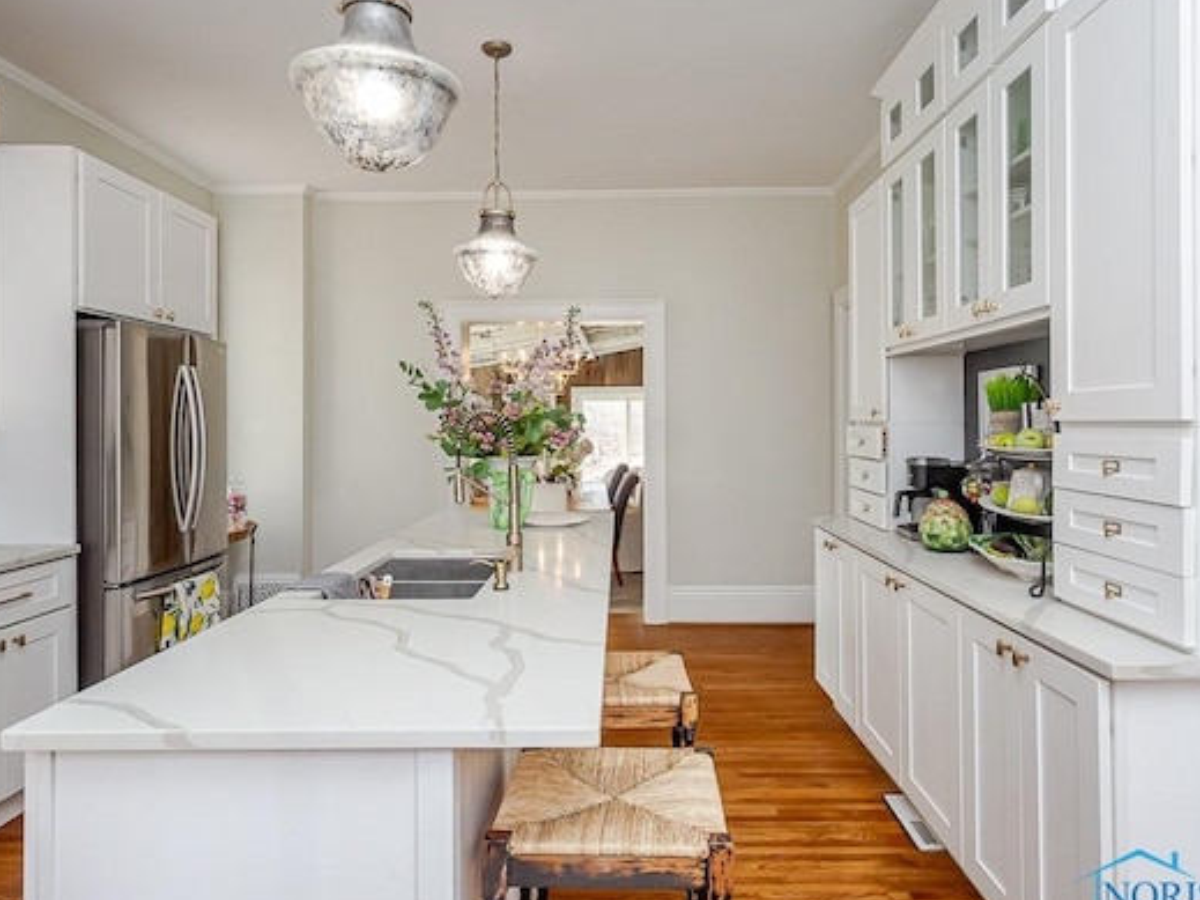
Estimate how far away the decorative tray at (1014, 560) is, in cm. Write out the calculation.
Opposite edges: (970, 546), (1047, 560)
Actual span ≈ 20.8 cm
Span in the image = sqrt((1047 - 970)^2 + (560 - 546)^2) = 78 px
Focal length ≈ 870 px
Distance = focal length * actual span / span in the image = 870 * 20.8 / 78 = 232.0 cm
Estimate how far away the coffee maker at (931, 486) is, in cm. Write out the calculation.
Opposite edges: (893, 508), (977, 508)
Actual span ≈ 29.5 cm
Span in the image = 977 - 893 = 84 px
Distance = focal length * actual span / span in the image = 870 * 29.5 / 84 = 305.5 cm
